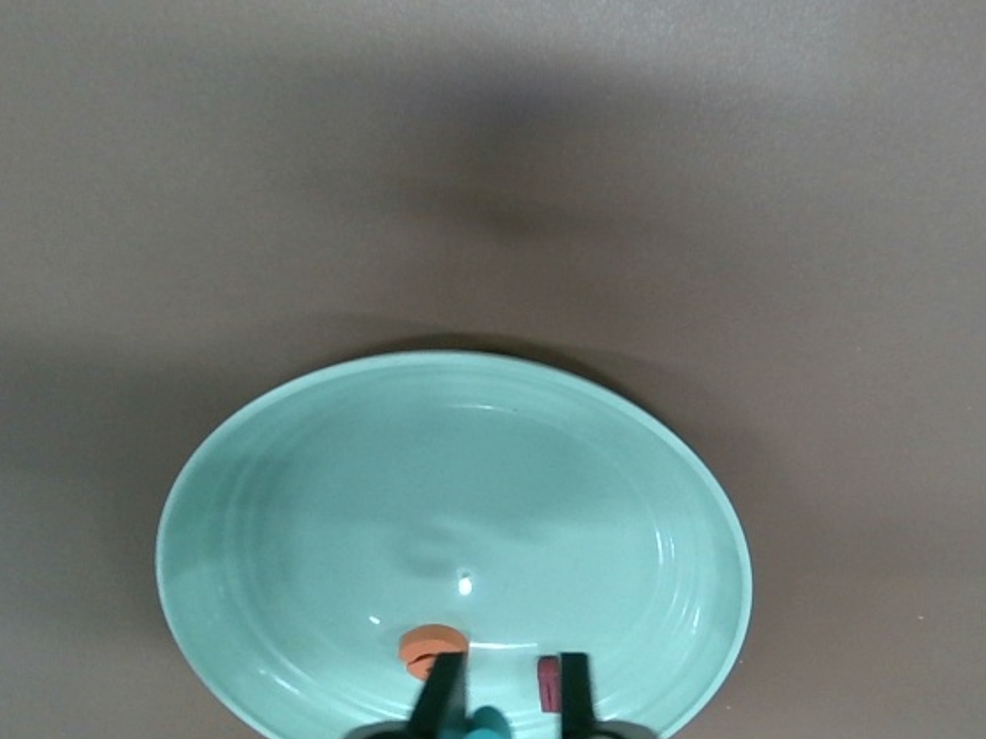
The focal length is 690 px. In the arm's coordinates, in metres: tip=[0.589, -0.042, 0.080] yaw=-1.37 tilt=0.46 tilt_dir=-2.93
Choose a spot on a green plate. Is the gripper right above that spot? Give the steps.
Green plate: at (513, 498)
Where the gripper would land: (519, 498)
Offset right in the image ≈ -0.002 m
Offset up in the image ≈ 0.000 m
Image right, in the arm's axes = (cos(yaw), sin(yaw)) = (cos(-1.37), sin(-1.37)) = (0.199, -0.980)
Image up, in the arm's axes = (-sin(yaw), cos(yaw)) = (0.980, 0.199)
Move = offset right · image right + offset up · image up = -0.002 · (0.199, -0.980) + 0.000 · (0.980, 0.199) = (0.000, 0.002) m
Target = tip + move = (0.589, -0.042) + (0.000, 0.002) = (0.589, -0.040) m
Length of the move = √(0.000² + 0.002²) = 0.002 m
Lined up (within 0.02 m)? 0.002 < 0.02, so yes
